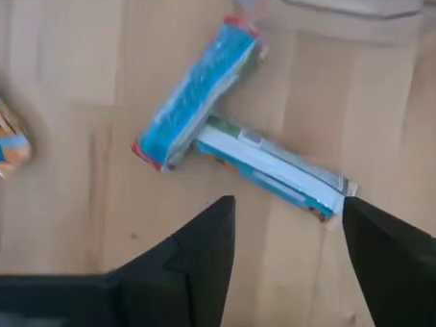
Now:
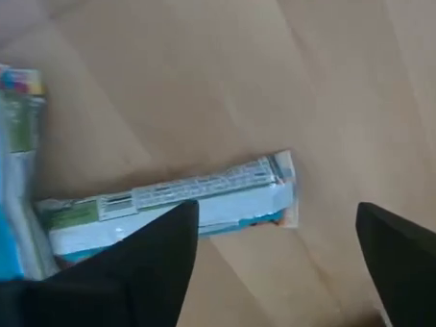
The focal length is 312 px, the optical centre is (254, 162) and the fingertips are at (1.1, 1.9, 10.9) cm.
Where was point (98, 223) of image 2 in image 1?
[234, 139]
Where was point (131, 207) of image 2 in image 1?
[258, 144]
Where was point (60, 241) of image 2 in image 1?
[205, 134]
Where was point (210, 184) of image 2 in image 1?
[307, 165]
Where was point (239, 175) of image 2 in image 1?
[324, 174]
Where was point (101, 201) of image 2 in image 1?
[244, 130]
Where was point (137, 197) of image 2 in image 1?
[264, 143]
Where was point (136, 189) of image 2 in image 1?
[265, 139]
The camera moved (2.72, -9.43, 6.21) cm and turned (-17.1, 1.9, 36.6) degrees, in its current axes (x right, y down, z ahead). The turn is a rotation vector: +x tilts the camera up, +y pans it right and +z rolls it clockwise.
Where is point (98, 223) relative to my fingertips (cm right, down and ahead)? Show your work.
Match in image 1: (234, 139)
Lens distortion: small
Without the rotation = (234, 139) rotated by (17.1, -1.9, -36.6) degrees = (182, 68)
Shift in y = 68 − 223 = -155 px
Pixels from centre = 68 − 162 = -94 px
Depth = (focal length × move down − pixels from centre × move ahead) / shift = (312 × (-9.43) − (-94) × 6.21) / (-155) = (-2942.16 − (-583.74)) / (-155) = -2358.42 / (-155) = 15.2 cm
Right of the camera = (x − centre x) × depth / focal length = (98 − 254) × 15.2 / 312 = -7.6 cm
Down from the camera = (y − centre y) × depth / focal length = (223 − 162) × 15.2 / 312 = 3.0 cm
Offset = (right, down, depth) − fingertips = (-7.6, 3.0, 15.2) − (1.1, 1.9, 10.9) = (-8.7, 1.1, 4.3) cm
Between the fingers? no
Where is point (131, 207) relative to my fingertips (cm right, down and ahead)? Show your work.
Match in image 1: (258, 144)
Lens distortion: small
Without the rotation = (258, 144) rotated by (17.1, -1.9, -36.6) degrees = (206, 57)
Shift in y = 57 − 207 = -150 px
Pixels from centre = 57 − 162 = -105 px
Depth = (focal length × move down − pixels from centre × move ahead) / shift = (312 × (-9.43) − (-105) × 6.21) / (-150) = (-2942.16 − (-652.05)) / (-150) = -2290.11 / (-150) = 15.3 cm
Right of the camera = (x − centre x) × depth / focal length = (131 − 254) × 15.3 / 312 = -6.0 cm
Down from the camera = (y − centre y) × depth / focal length = (207 − 162) × 15.3 / 312 = 2.2 cm
Offset = (right, down, depth) − fingertips = (-6.0, 2.2, 15.3) − (1.1, 1.9, 10.9) = (-7.1, 0.3, 4.4) cm
Between the fingers? no
